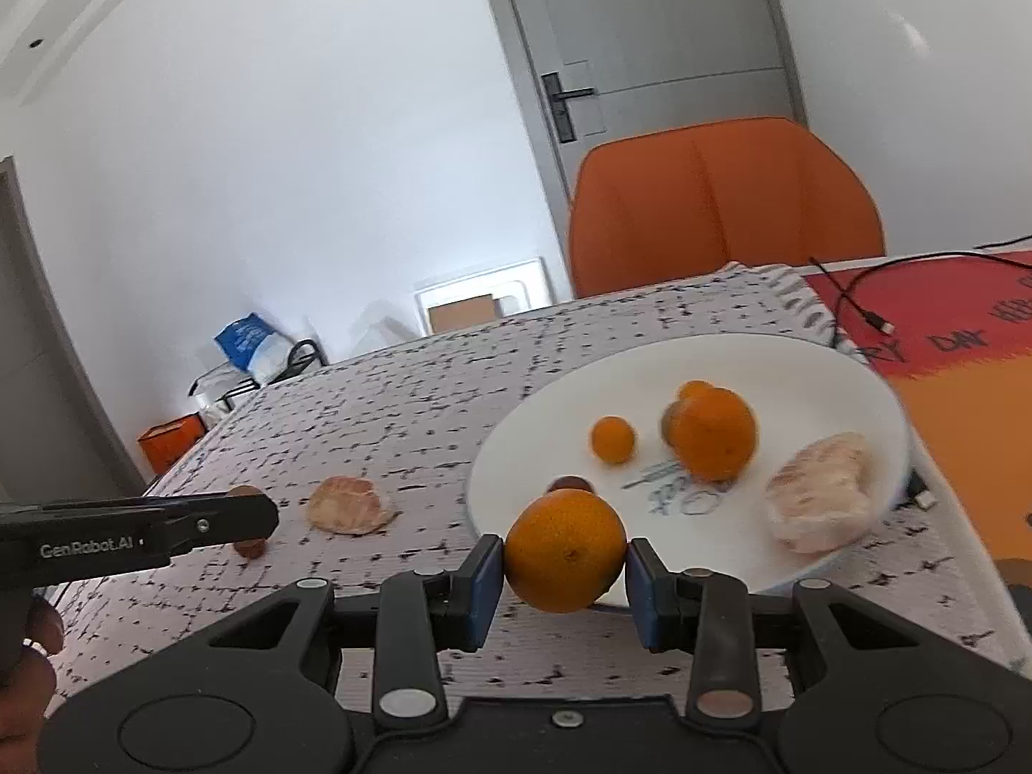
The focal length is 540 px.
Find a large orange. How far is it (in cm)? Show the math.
Position in the image: (566, 543)
Endpoints: (519, 596), (609, 506)
Apparent size = sqrt((609 - 519)**2 + (596 - 506)**2) = 127 px
Actual size ~ 3.2 cm
Depth = focal length * actual size / apparent size = 540 * 3.2 / 127 = 13.6 cm
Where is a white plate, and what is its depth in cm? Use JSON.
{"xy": [807, 393], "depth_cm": 26.7}
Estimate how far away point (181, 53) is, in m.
1.32
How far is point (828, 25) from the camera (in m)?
1.01
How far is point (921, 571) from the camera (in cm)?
17.5
